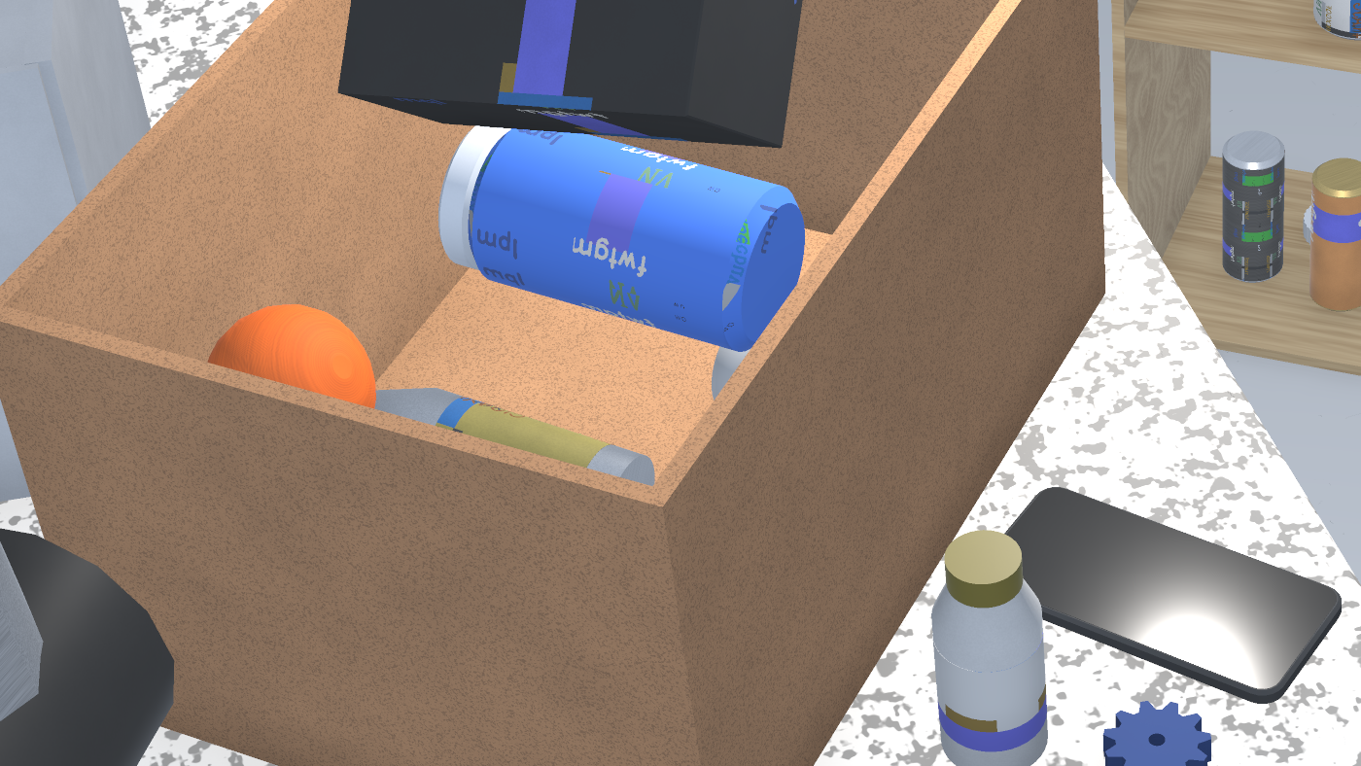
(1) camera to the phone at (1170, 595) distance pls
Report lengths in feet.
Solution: The estimated depth of the phone at (1170, 595) from the camera is 4.7 ft.
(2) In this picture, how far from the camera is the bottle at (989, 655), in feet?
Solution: The range from the camera to the bottle at (989, 655) is 4.4 ft.
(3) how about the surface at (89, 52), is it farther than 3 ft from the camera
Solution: yes
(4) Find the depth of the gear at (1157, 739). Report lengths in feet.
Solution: The gear at (1157, 739) appears at a camera distance of 4.5 ft.
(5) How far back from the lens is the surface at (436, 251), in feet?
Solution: Measured from the camera, the surface at (436, 251) is 5.3 ft away.
